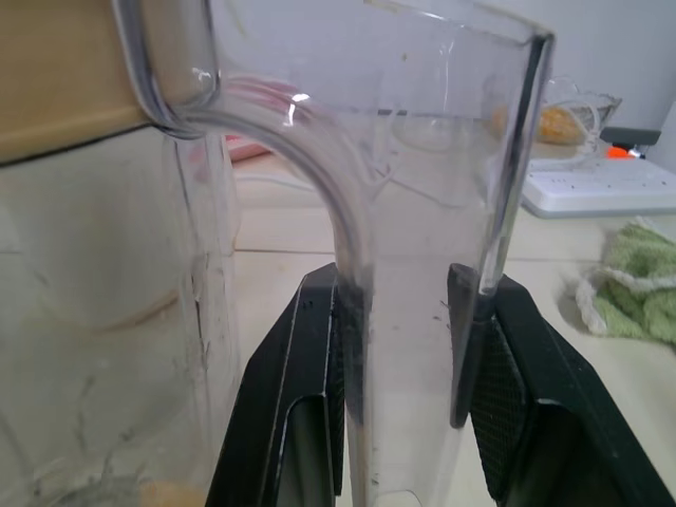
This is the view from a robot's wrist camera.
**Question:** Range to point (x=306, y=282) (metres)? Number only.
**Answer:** 0.075

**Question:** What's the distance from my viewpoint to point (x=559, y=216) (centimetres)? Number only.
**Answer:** 39.0

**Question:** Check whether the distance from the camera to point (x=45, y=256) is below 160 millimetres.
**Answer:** Yes

